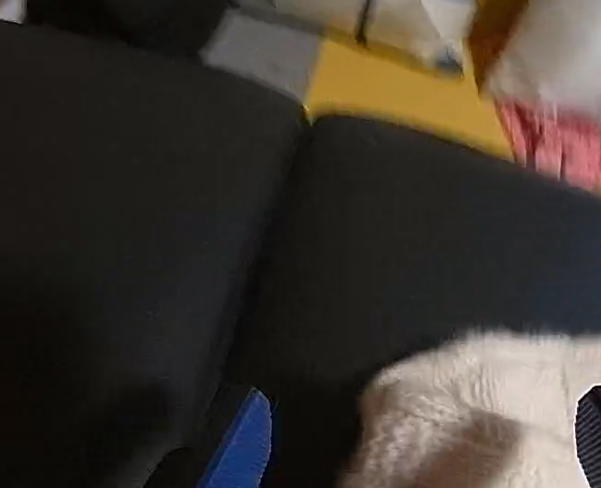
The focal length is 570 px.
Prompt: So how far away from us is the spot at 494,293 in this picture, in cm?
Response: The depth is 17 cm.

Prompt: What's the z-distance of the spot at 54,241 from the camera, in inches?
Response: About 6 in.

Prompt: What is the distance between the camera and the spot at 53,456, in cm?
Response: About 13 cm.

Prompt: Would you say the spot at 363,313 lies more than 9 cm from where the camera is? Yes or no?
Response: Yes.

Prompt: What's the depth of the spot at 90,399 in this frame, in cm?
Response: I'd say 14 cm.

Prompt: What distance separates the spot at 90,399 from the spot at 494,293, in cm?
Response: I'd say 12 cm.

